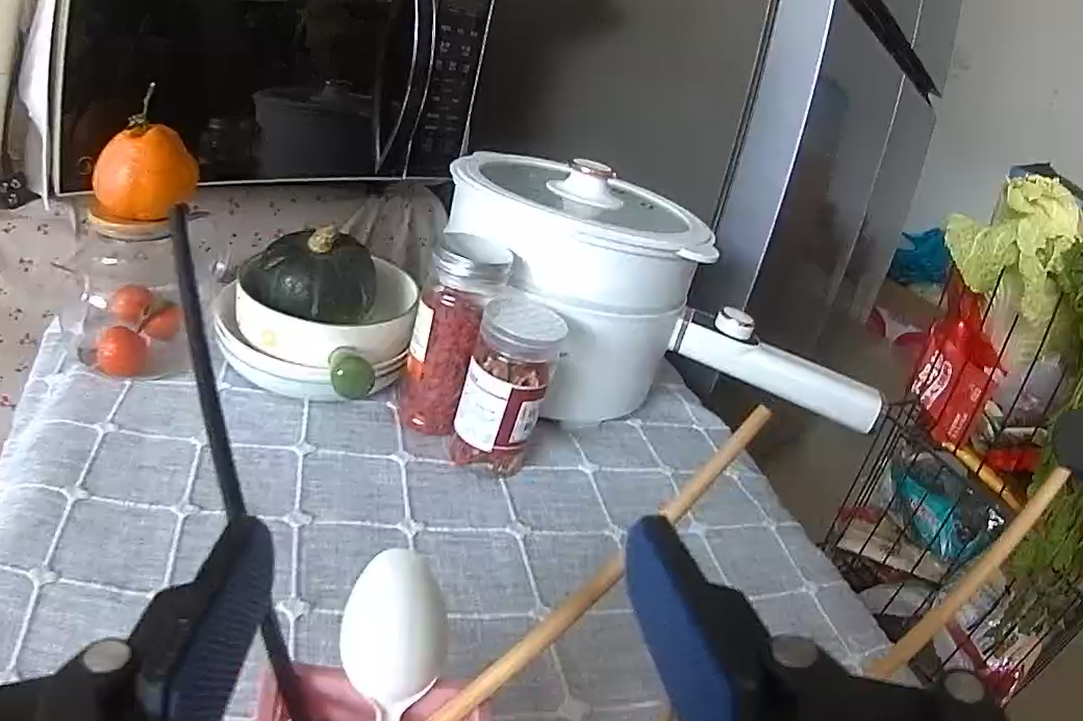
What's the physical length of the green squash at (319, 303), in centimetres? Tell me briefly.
10.7 centimetres.
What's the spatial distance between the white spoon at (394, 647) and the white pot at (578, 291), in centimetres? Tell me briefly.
Estimated: 32.9 centimetres.
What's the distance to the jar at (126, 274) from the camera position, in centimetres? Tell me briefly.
Depth: 43.5 centimetres.
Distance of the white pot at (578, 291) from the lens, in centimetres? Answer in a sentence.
That's 45.5 centimetres.
